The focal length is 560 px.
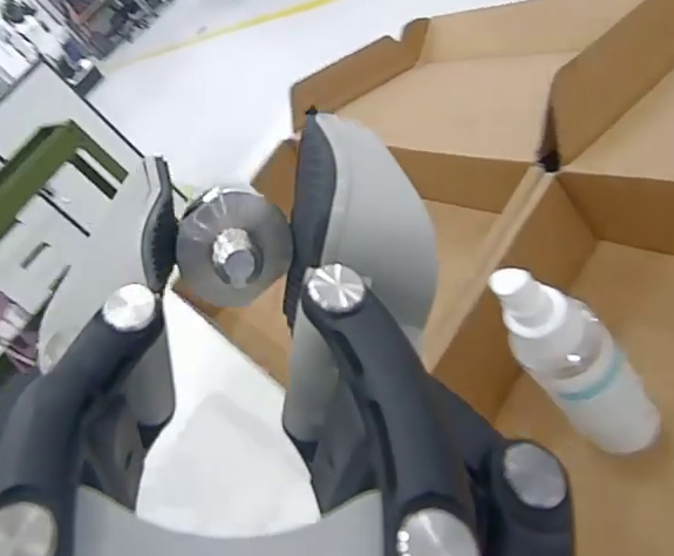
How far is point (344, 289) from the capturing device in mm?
92

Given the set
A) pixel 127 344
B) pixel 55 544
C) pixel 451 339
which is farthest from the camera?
pixel 451 339

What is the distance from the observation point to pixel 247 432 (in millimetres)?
411

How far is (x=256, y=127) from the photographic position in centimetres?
263.6

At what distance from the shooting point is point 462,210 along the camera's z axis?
487mm

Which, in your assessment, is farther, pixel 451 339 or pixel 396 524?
pixel 451 339

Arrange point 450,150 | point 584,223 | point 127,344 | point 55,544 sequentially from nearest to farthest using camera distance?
point 55,544 < point 127,344 < point 584,223 < point 450,150

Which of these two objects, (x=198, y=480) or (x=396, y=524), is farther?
(x=198, y=480)

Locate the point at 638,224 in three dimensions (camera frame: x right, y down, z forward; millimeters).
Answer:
(176, -31, 357)

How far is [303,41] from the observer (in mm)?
2921

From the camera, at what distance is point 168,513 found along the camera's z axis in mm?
387

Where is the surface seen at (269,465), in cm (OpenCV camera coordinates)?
(-5.3, 13.4, 43.1)

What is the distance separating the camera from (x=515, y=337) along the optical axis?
0.265 metres

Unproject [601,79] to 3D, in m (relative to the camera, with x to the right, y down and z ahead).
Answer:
(0.170, -0.126, 0.369)

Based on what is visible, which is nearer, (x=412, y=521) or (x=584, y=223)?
(x=412, y=521)

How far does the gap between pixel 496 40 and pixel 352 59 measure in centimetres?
15.9

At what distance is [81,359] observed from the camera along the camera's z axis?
7.8 cm

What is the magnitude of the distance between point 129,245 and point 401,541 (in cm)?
6.5

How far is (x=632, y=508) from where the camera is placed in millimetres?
310

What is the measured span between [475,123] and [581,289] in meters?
0.152

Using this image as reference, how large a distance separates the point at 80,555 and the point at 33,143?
143.7cm

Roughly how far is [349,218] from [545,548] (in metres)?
0.055

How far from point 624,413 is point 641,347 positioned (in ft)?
0.206
